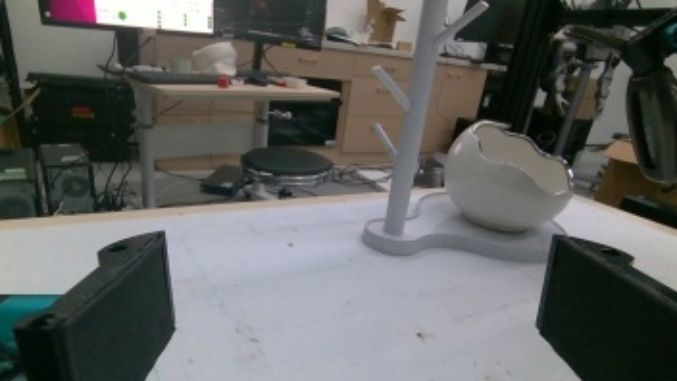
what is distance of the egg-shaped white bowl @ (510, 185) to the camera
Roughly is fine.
0.41 meters
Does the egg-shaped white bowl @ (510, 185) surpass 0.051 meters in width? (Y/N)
Y
